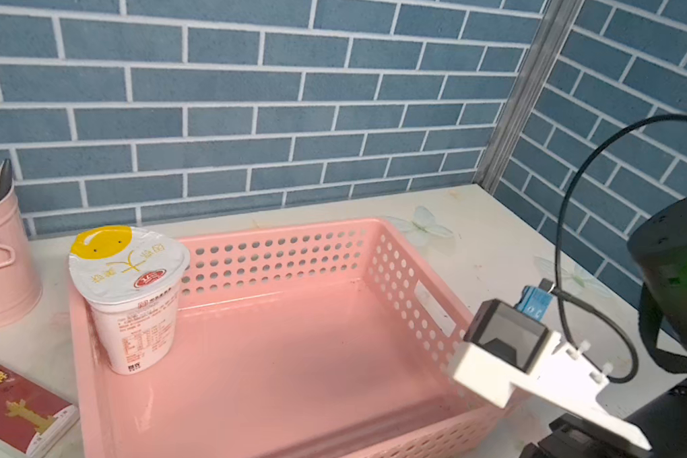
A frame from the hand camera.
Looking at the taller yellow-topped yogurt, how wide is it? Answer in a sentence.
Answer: My estimate is 79 mm.
